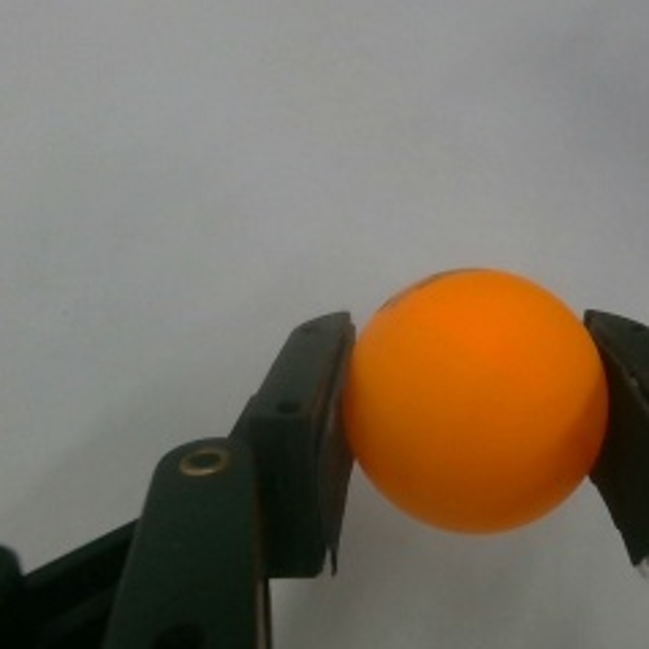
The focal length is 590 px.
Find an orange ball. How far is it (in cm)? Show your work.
Position in the image: (476, 403)
Endpoints: (343, 400), (606, 400)
Span in the image = 606 - 343 = 263 px
Real span ~ 3.4 cm
Distance from the camera = focal length * real span / span in the image = 590 * 3.4 / 263 = 7.6 cm
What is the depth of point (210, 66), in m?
0.21
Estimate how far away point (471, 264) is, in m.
0.18
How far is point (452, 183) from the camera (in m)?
0.20
